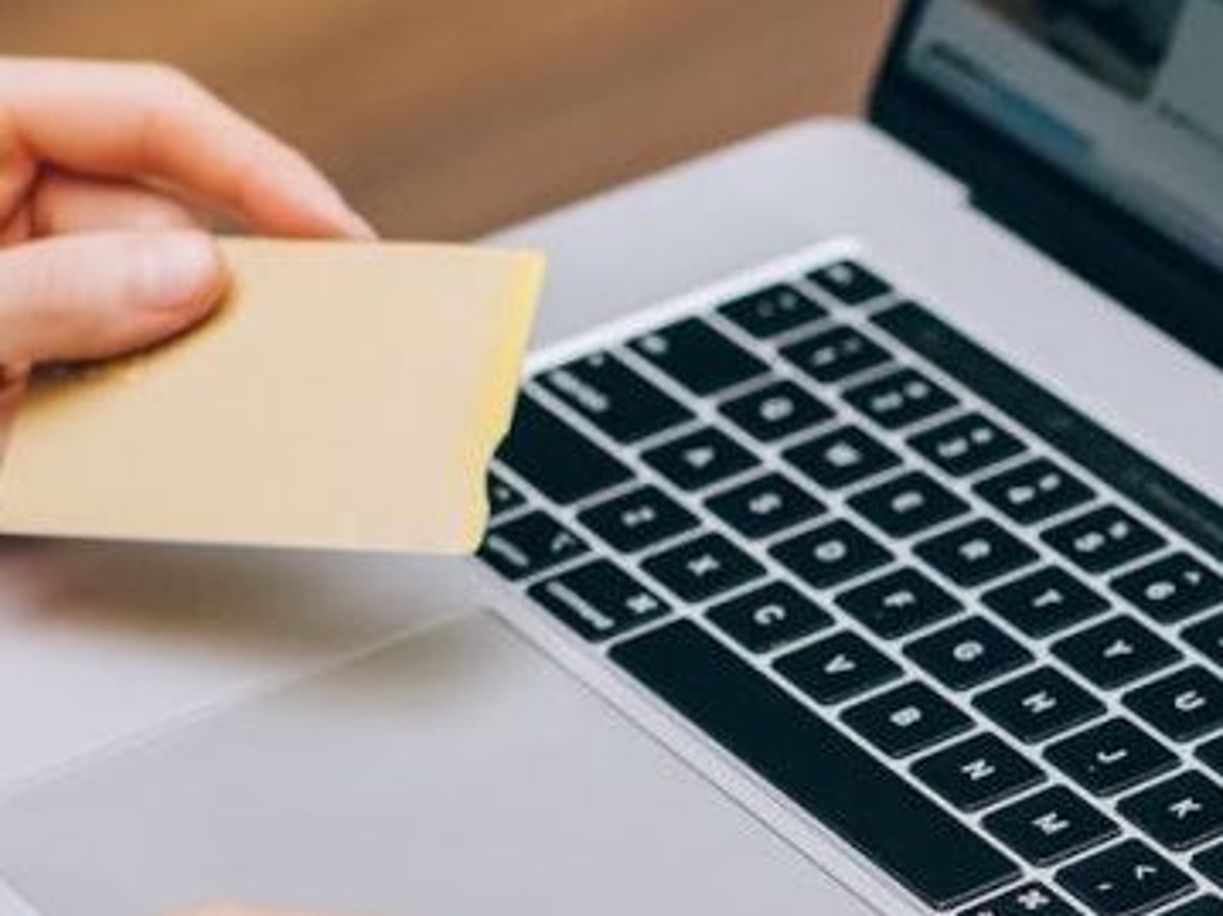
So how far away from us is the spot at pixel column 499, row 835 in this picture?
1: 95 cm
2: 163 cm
1
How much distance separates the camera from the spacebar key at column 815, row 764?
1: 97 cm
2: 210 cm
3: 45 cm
1
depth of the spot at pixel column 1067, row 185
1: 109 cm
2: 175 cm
1
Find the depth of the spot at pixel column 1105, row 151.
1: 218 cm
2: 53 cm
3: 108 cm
3
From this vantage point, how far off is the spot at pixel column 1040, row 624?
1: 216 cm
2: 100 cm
2
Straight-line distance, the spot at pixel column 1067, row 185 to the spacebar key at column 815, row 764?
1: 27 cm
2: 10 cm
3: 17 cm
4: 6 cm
3
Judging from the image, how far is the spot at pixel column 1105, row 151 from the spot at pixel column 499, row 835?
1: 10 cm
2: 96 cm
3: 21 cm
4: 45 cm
3
